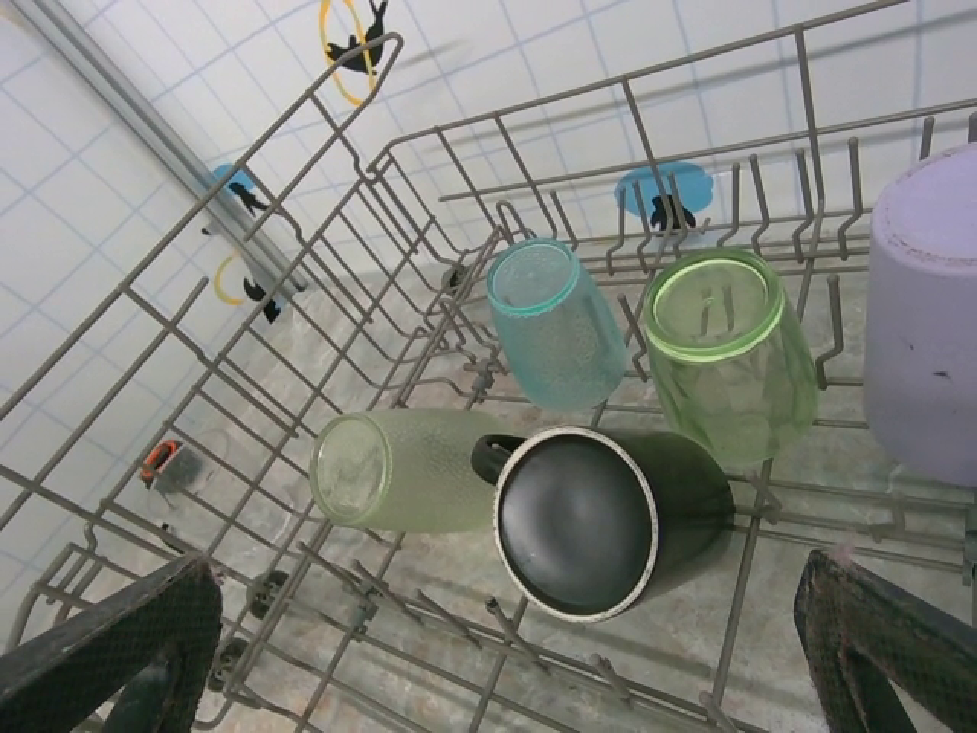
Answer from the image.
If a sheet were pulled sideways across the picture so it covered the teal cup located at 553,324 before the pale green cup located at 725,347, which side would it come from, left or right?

left

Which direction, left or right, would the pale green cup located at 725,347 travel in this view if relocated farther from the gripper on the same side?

right

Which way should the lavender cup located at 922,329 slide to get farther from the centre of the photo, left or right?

right

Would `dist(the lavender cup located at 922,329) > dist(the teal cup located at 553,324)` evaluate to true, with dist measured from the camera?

no

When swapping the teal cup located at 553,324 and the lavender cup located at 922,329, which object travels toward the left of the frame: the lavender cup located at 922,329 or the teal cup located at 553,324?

the lavender cup

